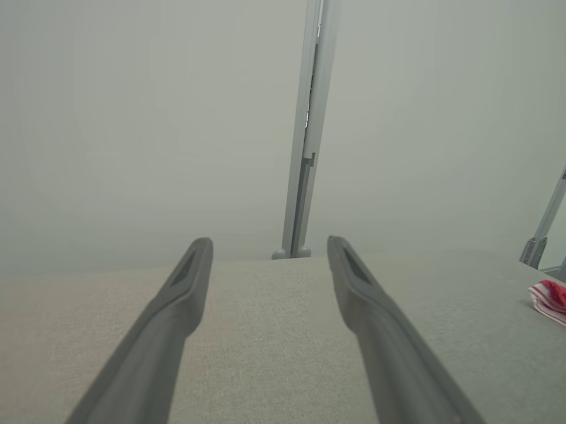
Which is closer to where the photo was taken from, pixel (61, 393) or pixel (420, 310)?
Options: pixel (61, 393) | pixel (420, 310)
pixel (61, 393)

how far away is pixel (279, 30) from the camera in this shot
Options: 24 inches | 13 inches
24 inches

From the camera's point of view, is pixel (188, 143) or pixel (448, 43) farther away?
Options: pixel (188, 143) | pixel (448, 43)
pixel (448, 43)

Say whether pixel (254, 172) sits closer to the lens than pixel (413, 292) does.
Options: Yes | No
No

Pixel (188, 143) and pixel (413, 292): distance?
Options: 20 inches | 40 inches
20 inches

